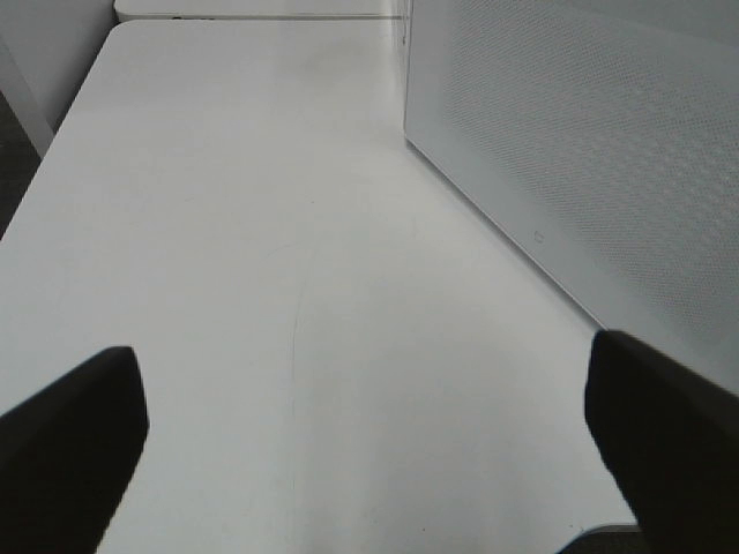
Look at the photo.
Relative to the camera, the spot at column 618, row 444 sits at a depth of 11.1 cm.
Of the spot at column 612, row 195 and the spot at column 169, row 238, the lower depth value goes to the spot at column 612, row 195.
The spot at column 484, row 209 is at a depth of 48.2 cm.
